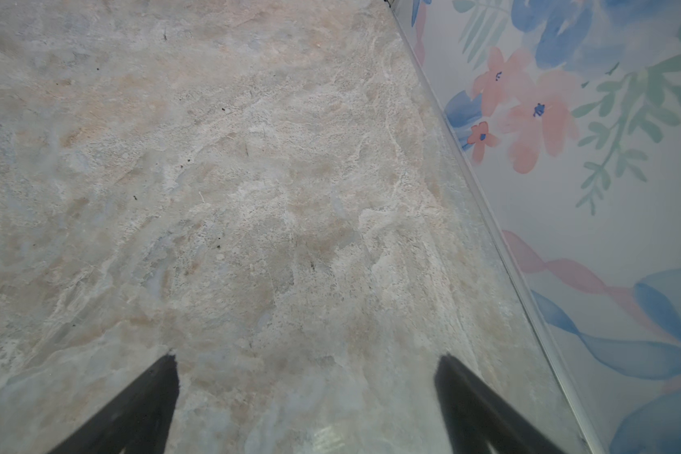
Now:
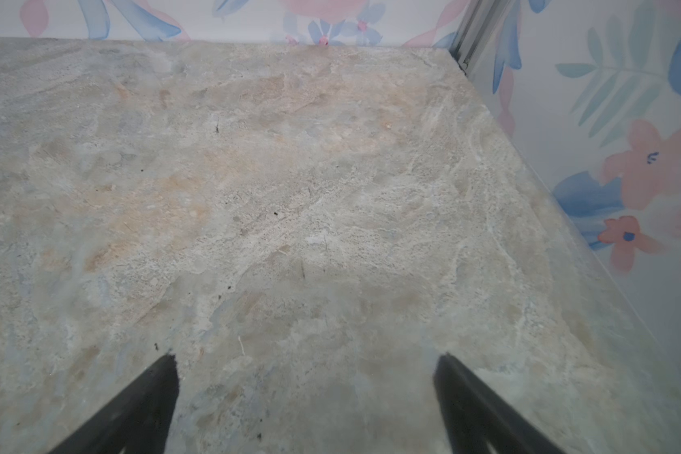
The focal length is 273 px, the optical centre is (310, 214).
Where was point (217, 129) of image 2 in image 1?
[164, 37]
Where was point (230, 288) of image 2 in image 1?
[189, 161]
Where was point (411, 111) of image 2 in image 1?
[338, 34]
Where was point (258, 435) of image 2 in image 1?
[217, 246]
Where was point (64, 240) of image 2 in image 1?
[36, 123]
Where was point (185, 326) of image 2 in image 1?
[156, 184]
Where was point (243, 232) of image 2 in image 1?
[197, 122]
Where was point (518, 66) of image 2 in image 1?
[429, 1]
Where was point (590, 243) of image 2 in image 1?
[462, 145]
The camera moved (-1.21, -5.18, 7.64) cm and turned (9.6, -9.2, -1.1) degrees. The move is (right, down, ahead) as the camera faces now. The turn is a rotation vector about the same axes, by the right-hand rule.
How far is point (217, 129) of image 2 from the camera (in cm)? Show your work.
Match in image 1: (164, 37)
Lens distortion: small, but non-square pixels can throw off triangulation
Estimated depth ≈ 27.3 cm
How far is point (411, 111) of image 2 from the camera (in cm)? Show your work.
Match in image 1: (338, 34)
Lens distortion: small, but non-square pixels can throw off triangulation
Estimated depth ≈ 30.9 cm
